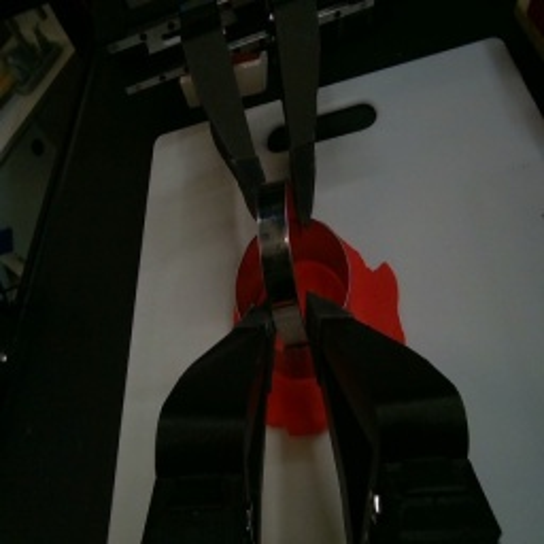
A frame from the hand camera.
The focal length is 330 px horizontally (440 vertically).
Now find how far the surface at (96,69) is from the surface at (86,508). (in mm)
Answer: roughly 357 mm
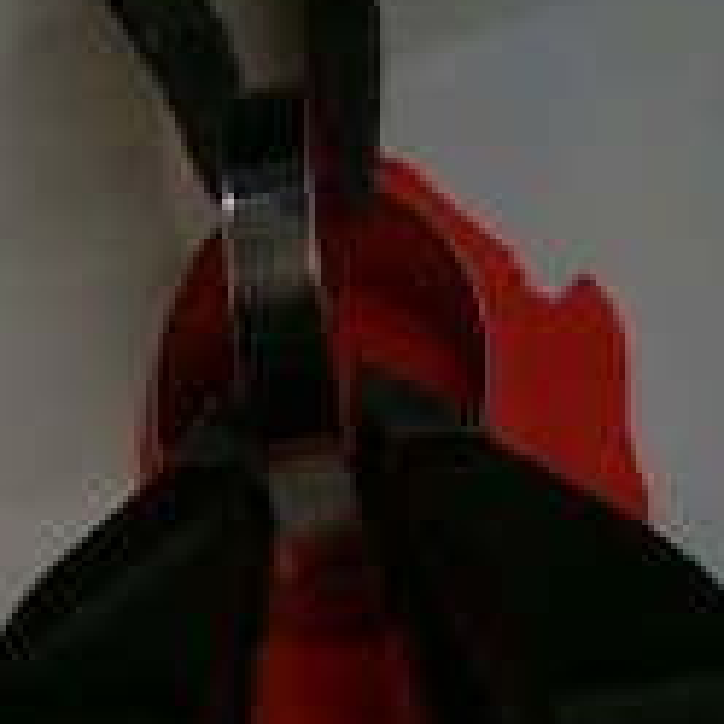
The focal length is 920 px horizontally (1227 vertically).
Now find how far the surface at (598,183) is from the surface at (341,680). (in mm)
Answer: roughly 100 mm
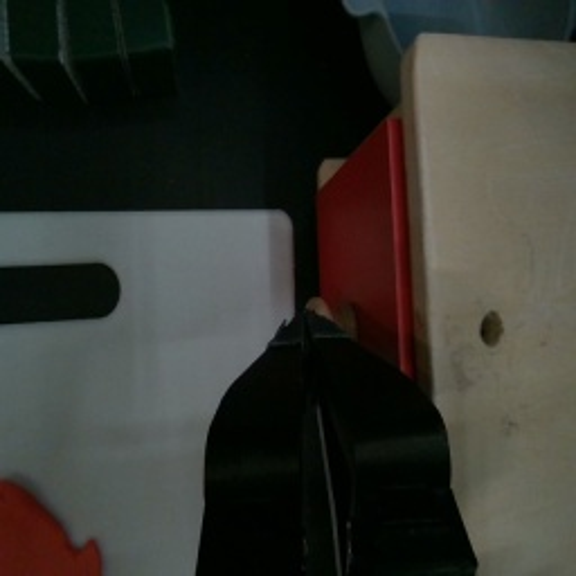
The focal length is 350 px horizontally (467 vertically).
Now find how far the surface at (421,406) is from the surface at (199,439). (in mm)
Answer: roughly 162 mm
